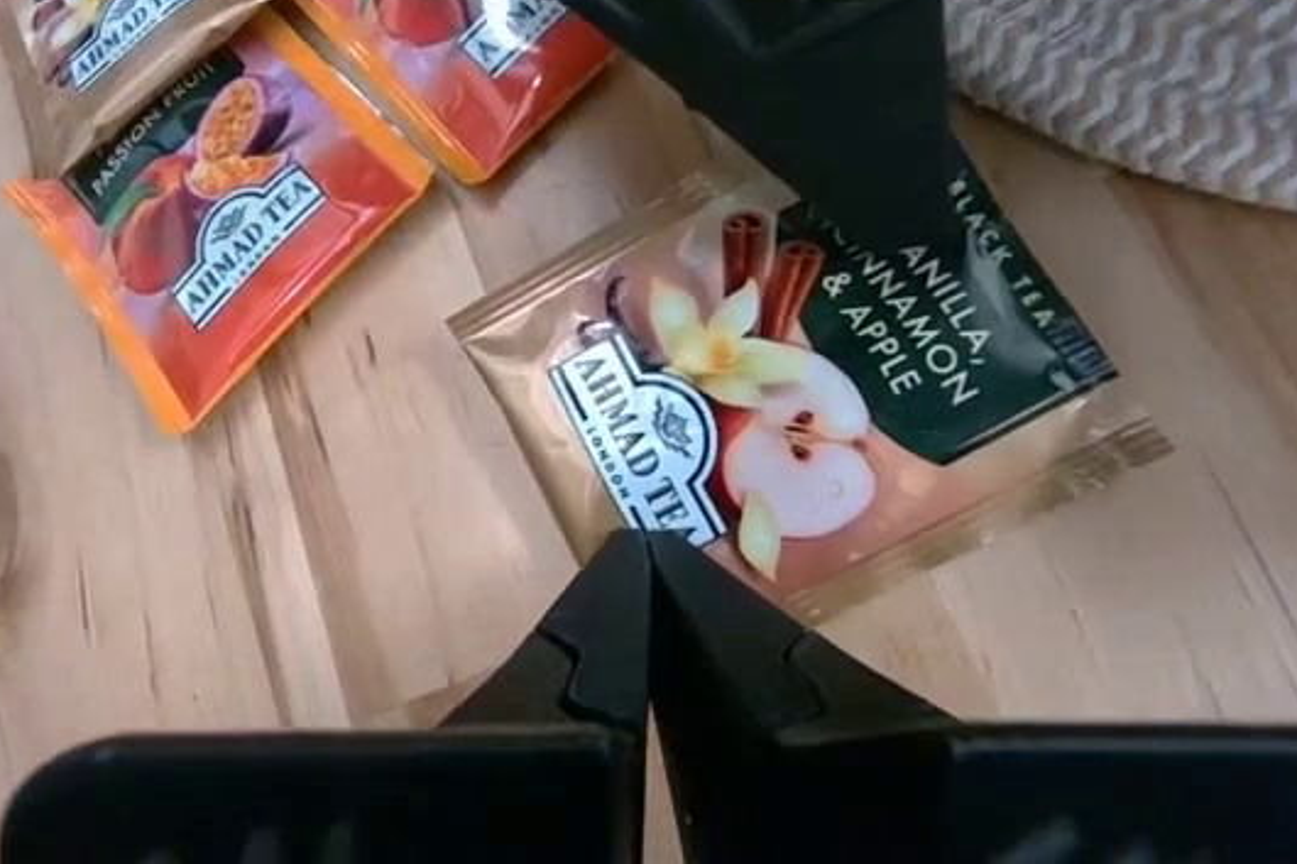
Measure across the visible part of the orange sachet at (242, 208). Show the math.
Actual size ≈ 6.6 cm
Edges: (94, 310), (379, 115)
Size in pixels = √((379 − 94)² + (310 − 115)²) = 345 px
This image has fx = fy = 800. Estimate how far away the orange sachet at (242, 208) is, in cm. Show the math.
Distance = focal length × actual size / size in pixels = 800 × 6.6 / 345 = 15.3 cm
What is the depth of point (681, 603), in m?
0.08
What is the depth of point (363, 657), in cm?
12.3
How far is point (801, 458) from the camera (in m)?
0.11
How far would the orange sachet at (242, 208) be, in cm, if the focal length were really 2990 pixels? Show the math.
Distance = focal length × actual size / size in pixels = 2990 × 6.6 / 345 = 57.2 cm
